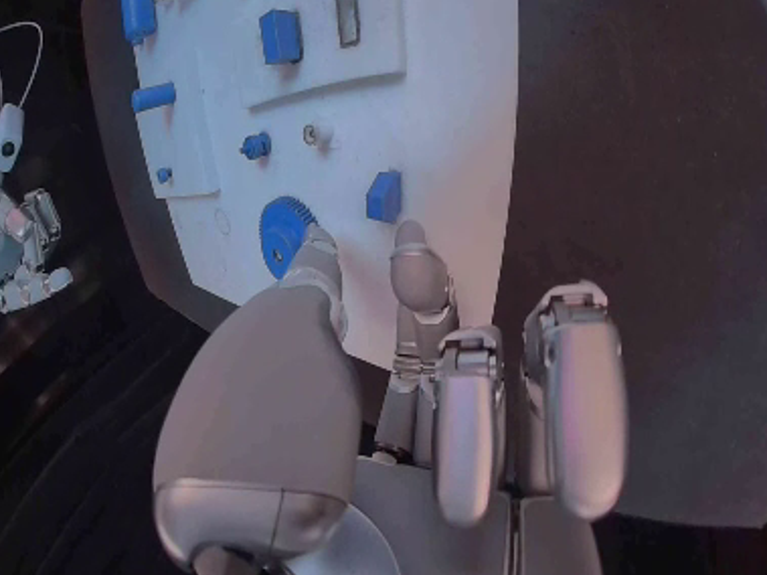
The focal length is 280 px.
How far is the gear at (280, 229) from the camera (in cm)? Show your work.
Actual size ≈ 4.7 cm
Edges: (263, 259), (298, 201)
Size in pixels = sqrt((298 - 263)^2 + (259 - 201)^2) = 68 px
Distance from the camera = focal length * actual size / size in pixels = 280 * 4.7 / 68 = 19.4 cm
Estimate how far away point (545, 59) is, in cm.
8.6
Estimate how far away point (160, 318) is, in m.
0.908
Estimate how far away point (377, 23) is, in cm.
10.6
